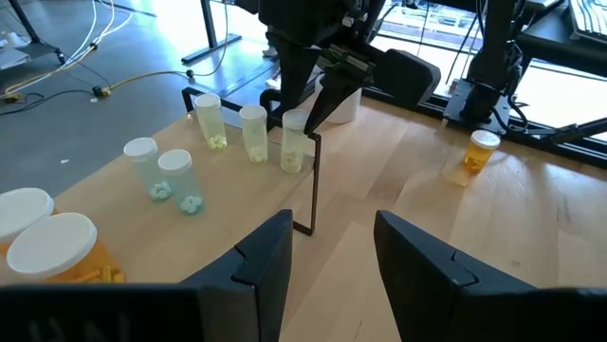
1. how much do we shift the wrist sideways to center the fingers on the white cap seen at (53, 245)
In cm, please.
Left by 17.1 centimeters.
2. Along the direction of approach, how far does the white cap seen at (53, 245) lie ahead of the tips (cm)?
6.9 centimeters.
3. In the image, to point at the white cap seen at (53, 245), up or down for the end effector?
Down.
